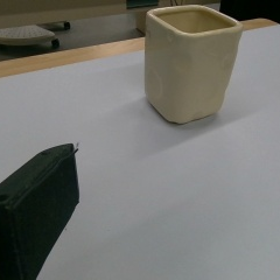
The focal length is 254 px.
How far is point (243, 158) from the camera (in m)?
0.264
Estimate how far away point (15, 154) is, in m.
0.246
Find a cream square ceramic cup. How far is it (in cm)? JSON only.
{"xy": [191, 62], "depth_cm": 23.7}
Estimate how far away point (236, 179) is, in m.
0.243
